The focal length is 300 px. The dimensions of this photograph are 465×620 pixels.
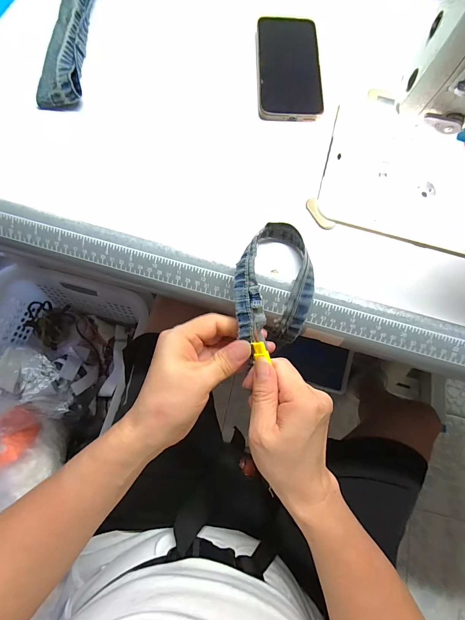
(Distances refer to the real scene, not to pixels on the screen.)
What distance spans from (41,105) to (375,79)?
0.405m

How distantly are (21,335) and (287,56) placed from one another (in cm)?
93.6

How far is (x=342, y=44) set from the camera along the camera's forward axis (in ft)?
1.285

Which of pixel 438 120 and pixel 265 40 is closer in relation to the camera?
pixel 438 120

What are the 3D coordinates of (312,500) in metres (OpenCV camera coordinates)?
(0.066, 0.157, 0.249)

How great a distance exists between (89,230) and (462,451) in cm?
126.7

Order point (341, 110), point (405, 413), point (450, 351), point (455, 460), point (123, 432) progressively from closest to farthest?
point (123, 432) → point (450, 351) → point (341, 110) → point (405, 413) → point (455, 460)

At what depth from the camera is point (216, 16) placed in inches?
18.26

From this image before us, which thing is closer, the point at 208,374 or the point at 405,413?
the point at 208,374

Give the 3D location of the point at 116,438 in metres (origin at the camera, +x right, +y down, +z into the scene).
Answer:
(-0.092, 0.102, 0.237)

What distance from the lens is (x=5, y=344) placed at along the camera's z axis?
32.72 inches

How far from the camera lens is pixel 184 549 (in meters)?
0.318

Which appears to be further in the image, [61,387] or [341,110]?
[61,387]

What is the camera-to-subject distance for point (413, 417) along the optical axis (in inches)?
20.47

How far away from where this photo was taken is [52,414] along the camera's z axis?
793 mm

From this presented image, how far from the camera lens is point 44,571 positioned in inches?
9.60

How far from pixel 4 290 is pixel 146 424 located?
0.814 metres

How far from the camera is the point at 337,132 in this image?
35.6 centimetres

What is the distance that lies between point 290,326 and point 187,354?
0.108 m

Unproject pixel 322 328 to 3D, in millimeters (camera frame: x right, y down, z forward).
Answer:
(90, 18, 301)

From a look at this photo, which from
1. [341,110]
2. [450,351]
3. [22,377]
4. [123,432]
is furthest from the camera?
[22,377]

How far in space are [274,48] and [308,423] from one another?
0.441 metres

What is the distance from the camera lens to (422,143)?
35.2 centimetres
